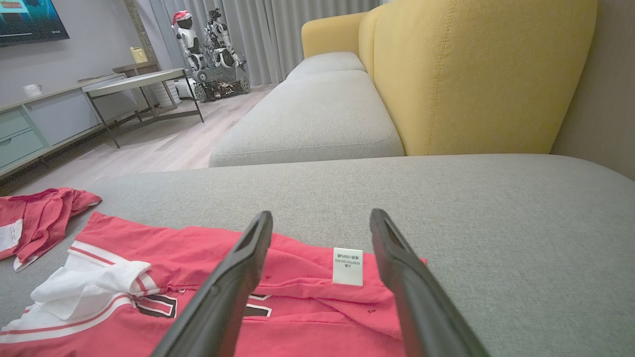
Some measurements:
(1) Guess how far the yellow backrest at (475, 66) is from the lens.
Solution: 45.5 cm
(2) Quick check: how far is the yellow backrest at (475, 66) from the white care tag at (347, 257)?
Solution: 47.6 cm
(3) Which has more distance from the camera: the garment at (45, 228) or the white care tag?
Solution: The garment
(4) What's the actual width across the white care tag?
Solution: 2.5 cm
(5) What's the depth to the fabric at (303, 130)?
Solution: 69.0 cm
